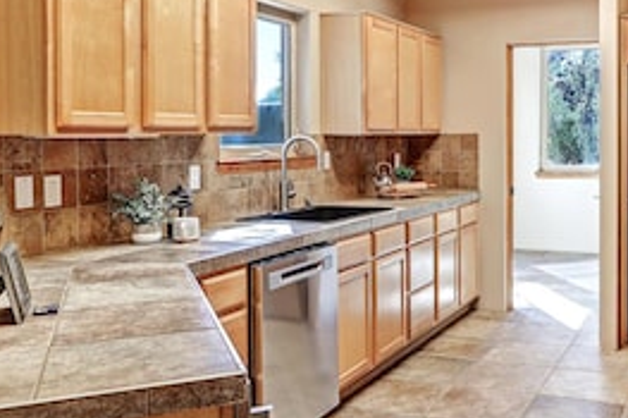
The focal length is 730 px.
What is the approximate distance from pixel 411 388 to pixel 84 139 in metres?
2.10

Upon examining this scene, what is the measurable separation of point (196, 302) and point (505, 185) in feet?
12.6

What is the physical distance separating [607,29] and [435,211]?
1624 mm

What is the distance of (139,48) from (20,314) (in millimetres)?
1340

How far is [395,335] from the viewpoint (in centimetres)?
428

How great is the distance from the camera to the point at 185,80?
3183 millimetres

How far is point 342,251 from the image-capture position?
3.68m

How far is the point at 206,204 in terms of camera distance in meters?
3.81

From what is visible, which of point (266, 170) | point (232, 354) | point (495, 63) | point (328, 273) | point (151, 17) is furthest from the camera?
point (495, 63)

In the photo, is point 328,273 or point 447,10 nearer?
point 328,273

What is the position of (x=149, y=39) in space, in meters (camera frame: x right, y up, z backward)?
(-0.62, 0.67, -2.98)

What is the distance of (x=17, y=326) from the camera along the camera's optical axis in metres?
1.90

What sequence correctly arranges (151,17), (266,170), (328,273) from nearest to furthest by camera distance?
(151,17), (328,273), (266,170)

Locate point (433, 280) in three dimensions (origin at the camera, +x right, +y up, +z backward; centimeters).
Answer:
(80, -47, -476)

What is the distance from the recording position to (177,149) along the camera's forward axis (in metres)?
3.61

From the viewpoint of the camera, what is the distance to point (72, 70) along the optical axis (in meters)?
2.69

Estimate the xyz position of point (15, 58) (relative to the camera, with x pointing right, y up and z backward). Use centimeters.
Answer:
(-98, 52, -269)

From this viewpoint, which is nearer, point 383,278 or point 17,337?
point 17,337

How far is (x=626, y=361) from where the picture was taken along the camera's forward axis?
4.27 metres

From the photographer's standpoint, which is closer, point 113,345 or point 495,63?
point 113,345

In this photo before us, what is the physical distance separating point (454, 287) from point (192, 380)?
3.92m

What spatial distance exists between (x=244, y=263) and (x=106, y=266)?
0.55m

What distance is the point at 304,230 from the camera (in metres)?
3.50
